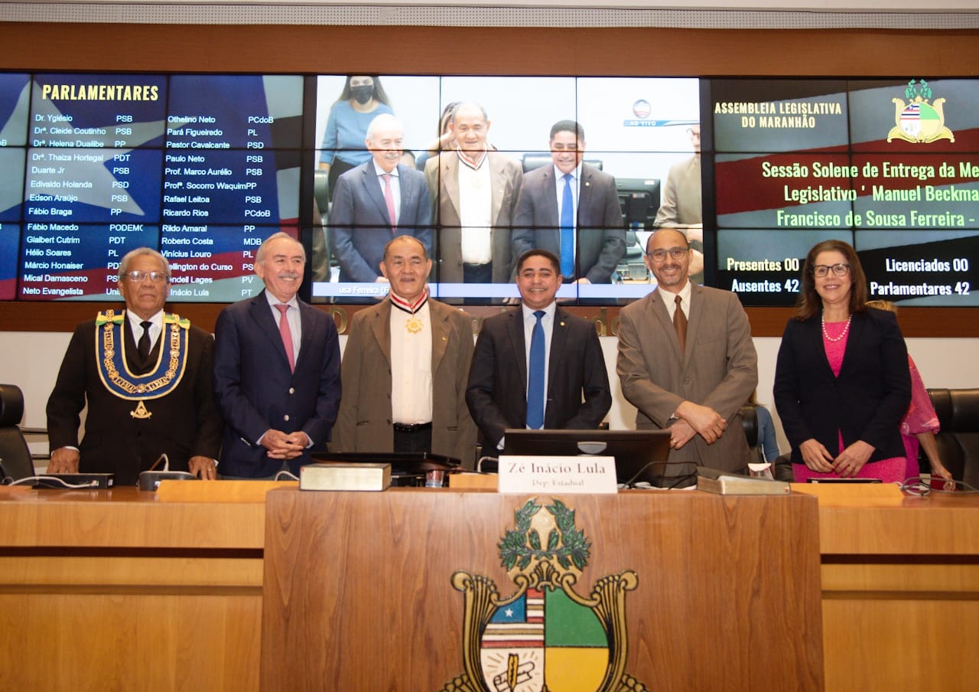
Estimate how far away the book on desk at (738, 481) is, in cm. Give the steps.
Edge pixels: (696, 479), (790, 493)
Physical size ~ 16.4 cm
Size in pixels = sqrt((790 - 696)**2 + (493 - 479)**2) = 95 px
Focal length ~ 800 px
Depth = focal length * physical size / size in pixels = 800 * 16.4 / 95 = 138.1 cm
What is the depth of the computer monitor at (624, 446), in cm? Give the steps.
Edge pixels: (502, 454), (668, 457)
Physical size ~ 36.4 cm
Size in pixels = sqrt((668 - 502)**2 + (457 - 454)**2) = 166 px
Depth = focal length * physical size / size in pixels = 800 * 36.4 / 166 = 175.4 cm
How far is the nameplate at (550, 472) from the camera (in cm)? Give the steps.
Edge pixels: (497, 475), (616, 475)
Physical size ~ 20.6 cm
Size in pixels = 616 - 497 = 119 px
Depth = focal length * physical size / size in pixels = 800 * 20.6 / 119 = 138.5 cm
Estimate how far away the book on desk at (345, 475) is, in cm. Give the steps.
Edge pixels: (299, 477), (391, 478)
Physical size ~ 16.1 cm
Size in pixels = sqrt((391 - 299)**2 + (478 - 477)**2) = 92 px
Depth = focal length * physical size / size in pixels = 800 * 16.1 / 92 = 140.0 cm
